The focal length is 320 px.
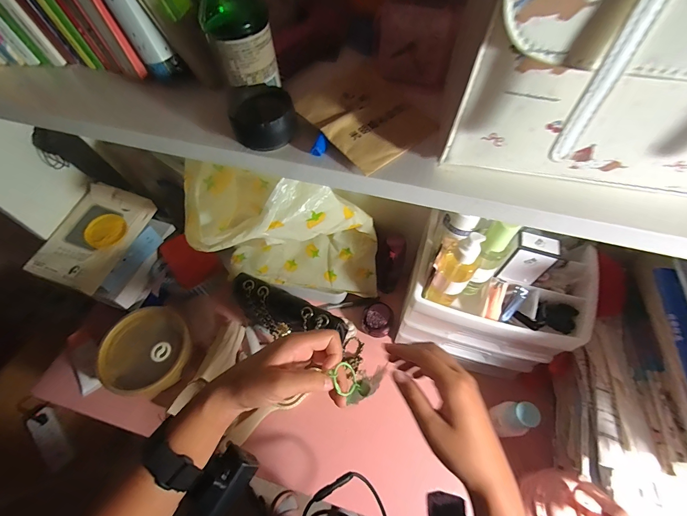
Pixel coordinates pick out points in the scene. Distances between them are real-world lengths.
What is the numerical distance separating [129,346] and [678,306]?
826mm

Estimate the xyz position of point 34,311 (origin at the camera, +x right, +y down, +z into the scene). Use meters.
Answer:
(-1.454, 0.253, 1.528)

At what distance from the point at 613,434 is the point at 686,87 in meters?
0.42

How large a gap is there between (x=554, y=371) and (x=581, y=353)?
11.1 cm

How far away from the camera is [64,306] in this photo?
1547mm

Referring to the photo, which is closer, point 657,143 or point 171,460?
point 657,143

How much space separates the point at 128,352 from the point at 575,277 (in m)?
0.76

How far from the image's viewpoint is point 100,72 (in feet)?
0.97

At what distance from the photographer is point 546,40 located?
0.454 feet

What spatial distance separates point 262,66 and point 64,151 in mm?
460

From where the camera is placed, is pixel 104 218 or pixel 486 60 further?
pixel 104 218

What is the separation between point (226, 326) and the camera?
0.65 meters

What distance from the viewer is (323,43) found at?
29.6 cm

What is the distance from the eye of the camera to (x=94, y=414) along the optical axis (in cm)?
58.9

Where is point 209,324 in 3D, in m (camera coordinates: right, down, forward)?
(-0.269, 0.134, 0.649)

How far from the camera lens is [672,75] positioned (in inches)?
5.42

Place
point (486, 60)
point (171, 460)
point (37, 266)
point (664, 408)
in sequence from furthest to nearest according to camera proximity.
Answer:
point (37, 266)
point (664, 408)
point (171, 460)
point (486, 60)

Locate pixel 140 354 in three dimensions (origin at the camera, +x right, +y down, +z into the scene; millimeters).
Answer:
(-378, 180, 606)

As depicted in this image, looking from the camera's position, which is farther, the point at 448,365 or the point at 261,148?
the point at 448,365

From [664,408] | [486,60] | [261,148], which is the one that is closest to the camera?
[486,60]

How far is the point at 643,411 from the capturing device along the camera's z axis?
1.332 feet

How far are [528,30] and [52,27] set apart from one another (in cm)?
36.1

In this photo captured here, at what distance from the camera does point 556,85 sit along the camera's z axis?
163mm
